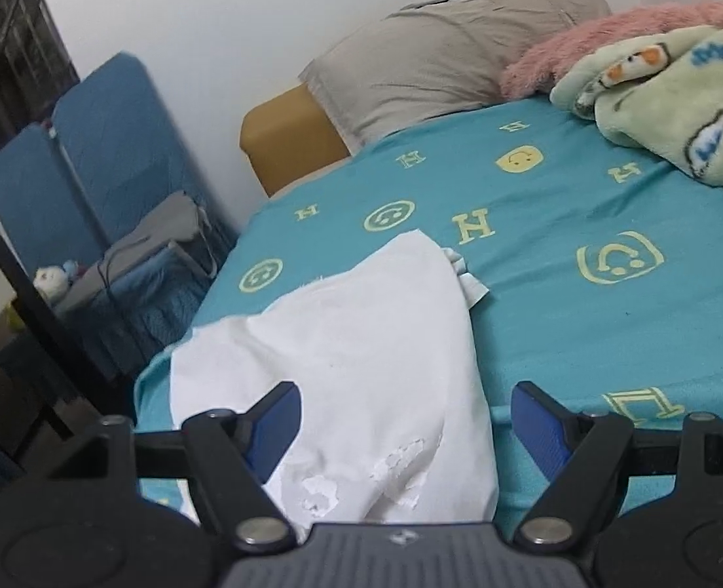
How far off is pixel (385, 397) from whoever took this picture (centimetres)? 35.0
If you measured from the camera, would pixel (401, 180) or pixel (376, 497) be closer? pixel (376, 497)
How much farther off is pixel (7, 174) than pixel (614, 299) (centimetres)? 90.2
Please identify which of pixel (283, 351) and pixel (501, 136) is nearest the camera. pixel (283, 351)
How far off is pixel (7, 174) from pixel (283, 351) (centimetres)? 145.6
